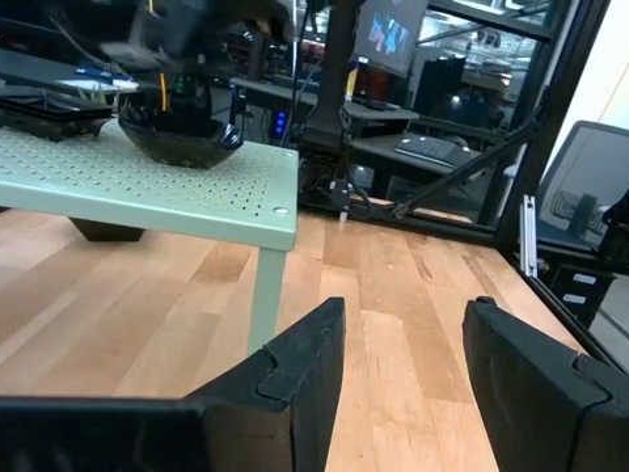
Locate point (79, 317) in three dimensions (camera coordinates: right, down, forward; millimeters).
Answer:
(-195, 69, 372)

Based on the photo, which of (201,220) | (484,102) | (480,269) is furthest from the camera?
(484,102)

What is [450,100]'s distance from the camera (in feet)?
6.50

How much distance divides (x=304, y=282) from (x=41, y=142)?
11.30 inches

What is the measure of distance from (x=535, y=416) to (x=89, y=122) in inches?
14.22

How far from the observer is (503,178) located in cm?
81.3

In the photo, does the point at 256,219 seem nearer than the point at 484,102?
Yes

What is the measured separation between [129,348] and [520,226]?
658mm

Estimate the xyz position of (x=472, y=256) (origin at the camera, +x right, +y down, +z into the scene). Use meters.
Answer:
(0.272, 0.035, 0.705)

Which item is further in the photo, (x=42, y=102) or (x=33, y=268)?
(x=33, y=268)

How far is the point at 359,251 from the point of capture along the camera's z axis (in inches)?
24.52

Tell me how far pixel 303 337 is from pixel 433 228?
71.9cm

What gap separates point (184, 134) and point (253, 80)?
1068 millimetres

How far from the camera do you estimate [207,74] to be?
31.2 cm

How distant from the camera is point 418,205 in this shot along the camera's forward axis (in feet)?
2.52

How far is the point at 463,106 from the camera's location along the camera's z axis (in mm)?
1993

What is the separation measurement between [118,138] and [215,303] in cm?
17.2

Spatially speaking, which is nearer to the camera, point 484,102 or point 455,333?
point 455,333

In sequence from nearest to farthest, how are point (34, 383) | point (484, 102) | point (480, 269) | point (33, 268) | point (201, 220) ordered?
point (201, 220) → point (34, 383) → point (33, 268) → point (480, 269) → point (484, 102)

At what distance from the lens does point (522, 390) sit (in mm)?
69

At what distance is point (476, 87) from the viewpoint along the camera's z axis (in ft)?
6.42

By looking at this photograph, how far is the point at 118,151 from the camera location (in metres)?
0.32

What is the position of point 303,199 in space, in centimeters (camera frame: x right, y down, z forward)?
(-1.7, -6.1, 73.0)
